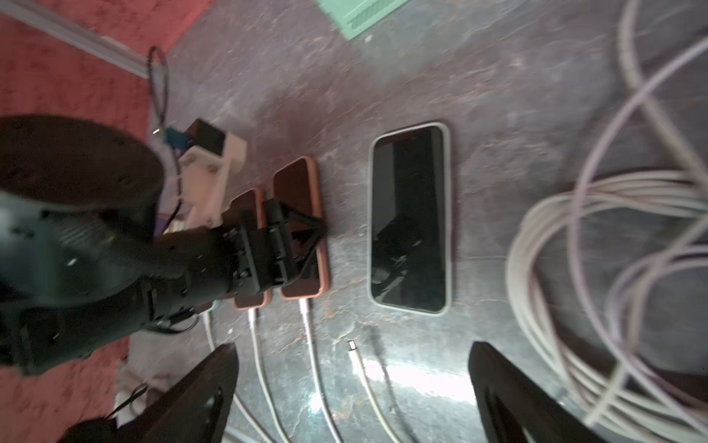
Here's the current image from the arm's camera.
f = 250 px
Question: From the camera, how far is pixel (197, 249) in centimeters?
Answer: 18.6

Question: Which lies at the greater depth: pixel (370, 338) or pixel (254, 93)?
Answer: pixel (254, 93)

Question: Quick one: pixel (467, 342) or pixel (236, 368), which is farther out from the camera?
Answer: pixel (467, 342)

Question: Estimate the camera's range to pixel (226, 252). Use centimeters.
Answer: 20.2

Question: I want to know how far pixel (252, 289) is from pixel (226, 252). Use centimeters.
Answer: 3.7

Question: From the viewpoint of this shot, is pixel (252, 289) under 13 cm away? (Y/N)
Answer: N

